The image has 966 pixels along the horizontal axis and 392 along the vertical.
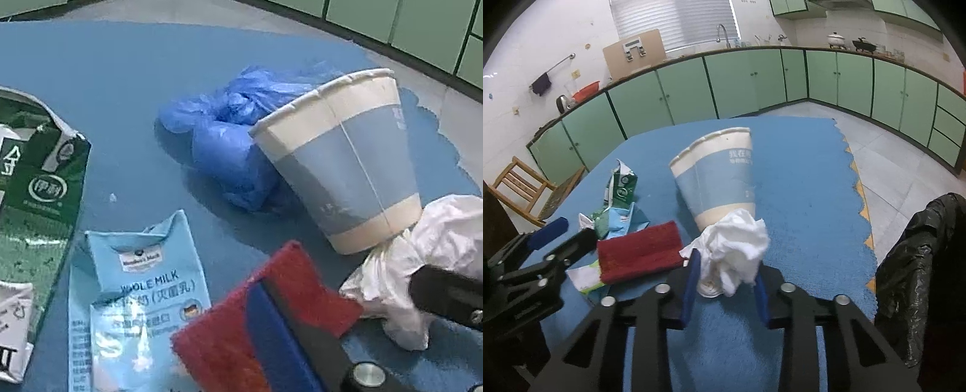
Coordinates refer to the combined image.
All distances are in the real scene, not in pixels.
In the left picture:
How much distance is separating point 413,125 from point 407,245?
0.19 meters

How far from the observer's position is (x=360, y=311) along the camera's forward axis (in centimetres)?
18.7

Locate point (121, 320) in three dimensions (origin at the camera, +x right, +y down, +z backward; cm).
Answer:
(-4.3, 4.8, -16.0)

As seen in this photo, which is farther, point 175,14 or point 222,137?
point 175,14

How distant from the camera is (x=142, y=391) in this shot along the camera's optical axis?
14.2cm

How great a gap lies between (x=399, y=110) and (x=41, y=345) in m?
0.20

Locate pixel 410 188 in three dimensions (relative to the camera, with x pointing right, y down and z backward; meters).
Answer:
(0.082, -0.003, -0.204)

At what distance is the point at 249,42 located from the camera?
425mm

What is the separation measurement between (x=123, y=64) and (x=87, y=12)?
179.9cm

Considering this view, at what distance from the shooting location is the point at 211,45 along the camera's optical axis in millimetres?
404

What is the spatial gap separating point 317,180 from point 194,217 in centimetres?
6.6

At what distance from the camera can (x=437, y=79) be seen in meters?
2.07

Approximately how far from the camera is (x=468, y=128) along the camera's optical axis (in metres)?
1.72

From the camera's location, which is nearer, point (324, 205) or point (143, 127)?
point (324, 205)

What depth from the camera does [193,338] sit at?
138 mm

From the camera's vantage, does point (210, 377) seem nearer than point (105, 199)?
Yes

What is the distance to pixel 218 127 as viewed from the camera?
23.9 cm
